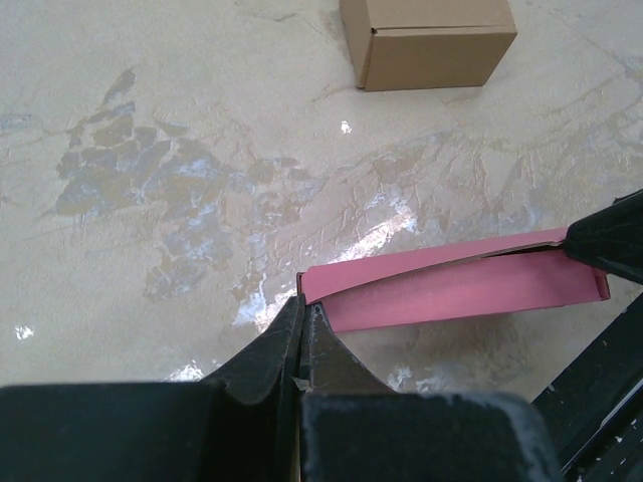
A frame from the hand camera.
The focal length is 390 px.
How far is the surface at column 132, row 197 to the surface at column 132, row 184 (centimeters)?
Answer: Estimated: 1.0 centimeters.
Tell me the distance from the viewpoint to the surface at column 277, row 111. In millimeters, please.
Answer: Estimated at 275 millimeters.
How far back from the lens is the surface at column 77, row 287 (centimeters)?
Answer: Approximately 23.1 centimeters.
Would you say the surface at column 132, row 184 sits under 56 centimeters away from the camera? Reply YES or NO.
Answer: YES
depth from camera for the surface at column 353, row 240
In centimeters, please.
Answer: Its depth is about 24.7 centimeters.
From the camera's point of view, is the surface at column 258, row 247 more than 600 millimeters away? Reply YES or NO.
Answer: NO
